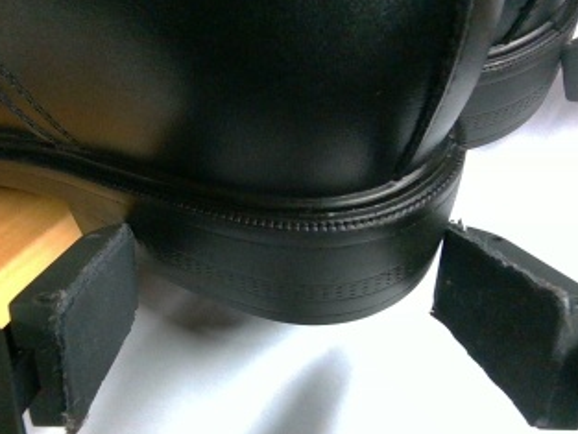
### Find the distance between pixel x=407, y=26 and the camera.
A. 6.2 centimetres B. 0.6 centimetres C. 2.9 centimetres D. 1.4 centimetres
A.

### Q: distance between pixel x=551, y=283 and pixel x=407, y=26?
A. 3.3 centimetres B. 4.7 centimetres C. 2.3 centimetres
B.

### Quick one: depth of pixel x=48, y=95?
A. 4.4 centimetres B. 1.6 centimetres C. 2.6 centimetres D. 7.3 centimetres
D.

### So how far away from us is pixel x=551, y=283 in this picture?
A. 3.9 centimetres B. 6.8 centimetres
B.

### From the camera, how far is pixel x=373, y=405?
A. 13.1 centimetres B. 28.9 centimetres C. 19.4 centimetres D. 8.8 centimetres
A.

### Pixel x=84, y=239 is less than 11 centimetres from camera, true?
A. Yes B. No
A.

